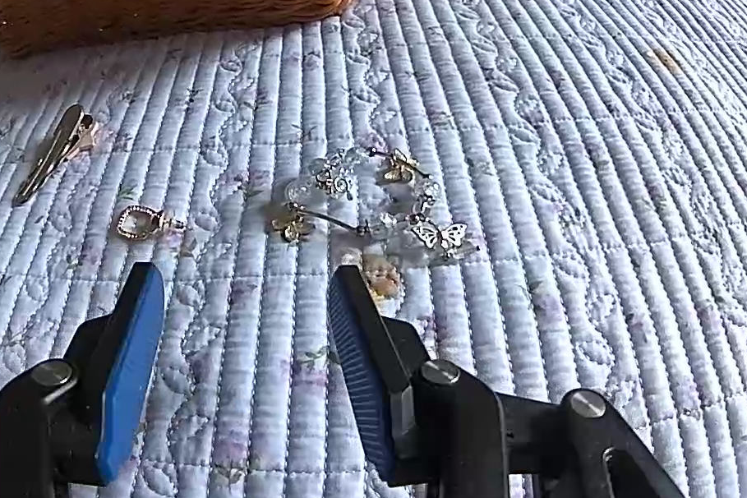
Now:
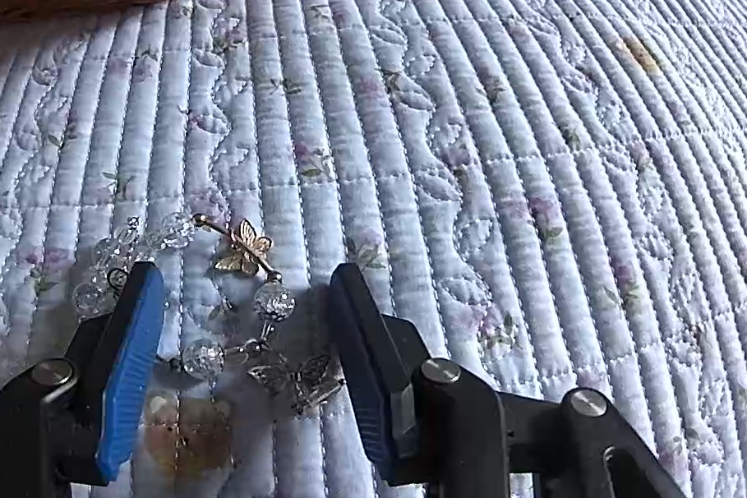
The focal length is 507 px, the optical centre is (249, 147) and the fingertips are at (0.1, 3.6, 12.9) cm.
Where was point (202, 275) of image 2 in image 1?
[372, 182]
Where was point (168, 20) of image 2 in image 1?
[323, 34]
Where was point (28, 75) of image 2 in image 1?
[216, 65]
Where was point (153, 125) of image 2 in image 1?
[324, 97]
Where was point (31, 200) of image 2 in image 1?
[235, 142]
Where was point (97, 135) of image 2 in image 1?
[283, 102]
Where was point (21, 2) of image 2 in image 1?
[201, 13]
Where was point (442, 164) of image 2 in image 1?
[526, 122]
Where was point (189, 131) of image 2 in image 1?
[352, 101]
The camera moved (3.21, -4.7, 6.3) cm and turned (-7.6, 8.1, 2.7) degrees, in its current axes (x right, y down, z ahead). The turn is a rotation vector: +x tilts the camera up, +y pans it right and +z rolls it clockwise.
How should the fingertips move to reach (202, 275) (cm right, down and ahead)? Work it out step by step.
Same point in image 1: (372, 182)
Lens distortion: small
Corrected for the turn = (372, 182) rotated by (7.6, -8.1, -2.7) degrees = (298, 110)
Shift in y = 110 - 275 = -165 px
Pixels from centre = 110 - 147 = -37 px
Depth = (focal length · move down - pixels from centre · move ahead) / shift = (507 · (-4.7) - (-37) · 6.3) / (-165) = (-2382.9 - (-233.1)) / (-165) = -2149.8 / (-165) = 13.0 cm
Right of the camera = (x - centre x) · depth / focal length = (202 - 249) · 13.0 / 507 = -1.2 cm
Down from the camera = (y - centre y) · depth / focal length = (275 - 147) · 13.0 / 507 = 3.3 cm
Offset = (right, down, depth) - fingertips = (-1.2, 3.3, 13.0) - (0.1, 3.6, 12.9) = (-1.3, -0.3, 0.1) cm
Between the fingers? yes
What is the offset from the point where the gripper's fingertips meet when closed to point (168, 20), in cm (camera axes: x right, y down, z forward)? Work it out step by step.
Same point in image 1: (323, 34)
Lens distortion: too large to triangulate
Estimated depth ≈ 19.9 cm
Right of the camera ≈ -3.3 cm
Down from the camera ≈ -5.1 cm
Offset = (right, down, depth) - fingertips = (-3.3, -5.1, 19.9) - (0.1, 3.6, 12.9) = (-3.4, -8.7, 7.0) cm
Between the fingers? no
